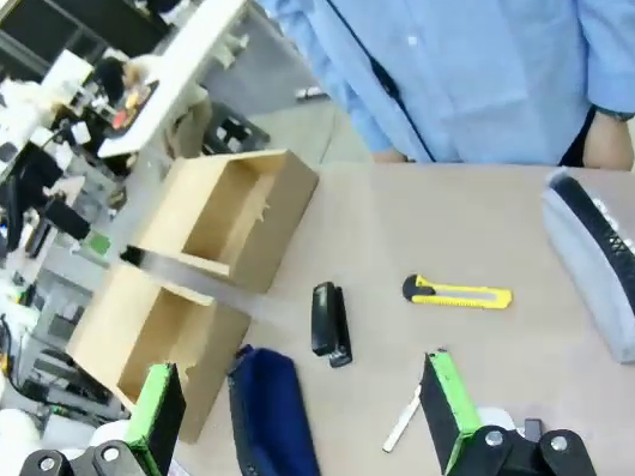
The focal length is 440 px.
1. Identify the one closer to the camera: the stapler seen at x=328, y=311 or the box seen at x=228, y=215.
The stapler is the nearer one.
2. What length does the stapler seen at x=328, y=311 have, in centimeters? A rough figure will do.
12 centimeters end to end.
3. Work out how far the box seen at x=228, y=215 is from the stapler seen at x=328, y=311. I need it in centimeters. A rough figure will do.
Estimated: 39 centimeters.
